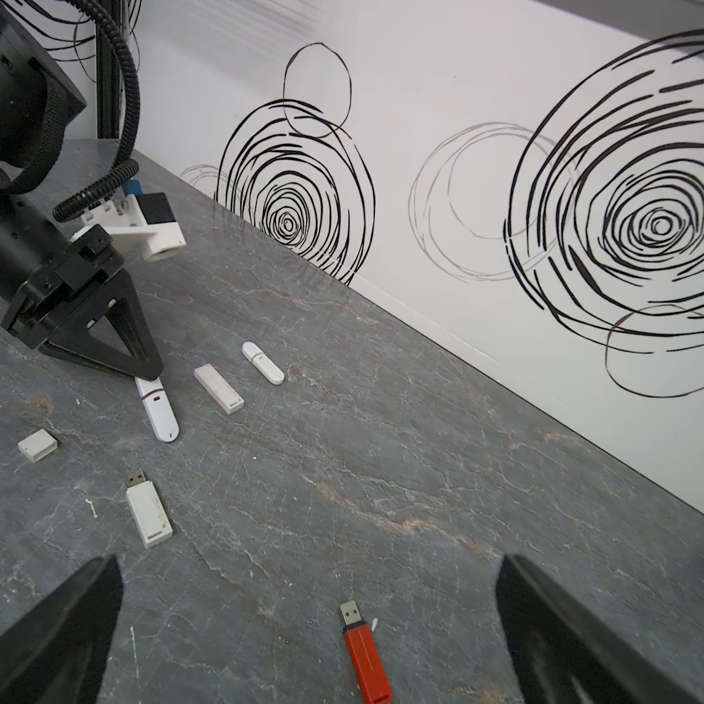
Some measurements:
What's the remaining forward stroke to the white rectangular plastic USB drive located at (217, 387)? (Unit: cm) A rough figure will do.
About 26 centimetres.
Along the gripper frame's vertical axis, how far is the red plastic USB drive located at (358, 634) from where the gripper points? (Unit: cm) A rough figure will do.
The up/down move of the end effector in its own frame that lines it up with the red plastic USB drive located at (358, 634) is 18 centimetres down.
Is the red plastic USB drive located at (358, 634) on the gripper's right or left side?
The red plastic USB drive located at (358, 634)? right.
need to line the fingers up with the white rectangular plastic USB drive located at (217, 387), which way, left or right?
For the white rectangular plastic USB drive located at (217, 387), it's left.
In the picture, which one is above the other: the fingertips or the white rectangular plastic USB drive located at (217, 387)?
In the picture, the white rectangular plastic USB drive located at (217, 387) is above the fingertips.
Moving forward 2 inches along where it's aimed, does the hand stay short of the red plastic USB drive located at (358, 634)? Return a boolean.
true
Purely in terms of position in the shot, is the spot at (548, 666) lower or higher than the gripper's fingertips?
The spot at (548, 666) is lower in the shot.
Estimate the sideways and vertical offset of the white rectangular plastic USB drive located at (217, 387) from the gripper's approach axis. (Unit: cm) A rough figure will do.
In the gripper's own frame, pointing the fingers straight at the white rectangular plastic USB drive located at (217, 387) calls for a shift of 9 centimetres to the left and 11 centimetres down.
